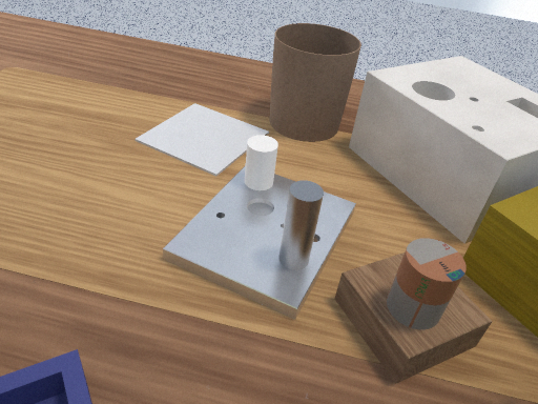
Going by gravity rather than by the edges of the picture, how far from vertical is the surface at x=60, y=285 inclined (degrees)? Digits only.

86

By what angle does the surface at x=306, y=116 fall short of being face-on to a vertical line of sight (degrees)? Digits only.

87

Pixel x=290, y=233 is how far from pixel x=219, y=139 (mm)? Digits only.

167

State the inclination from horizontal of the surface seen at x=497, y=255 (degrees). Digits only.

90

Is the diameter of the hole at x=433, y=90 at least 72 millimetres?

No

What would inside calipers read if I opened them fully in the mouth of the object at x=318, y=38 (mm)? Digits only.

73

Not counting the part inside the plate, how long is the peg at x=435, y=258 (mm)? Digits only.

38

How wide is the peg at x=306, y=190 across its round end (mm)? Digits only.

19

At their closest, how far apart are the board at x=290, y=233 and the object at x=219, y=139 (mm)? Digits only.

17

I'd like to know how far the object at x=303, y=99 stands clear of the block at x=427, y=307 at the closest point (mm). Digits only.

162

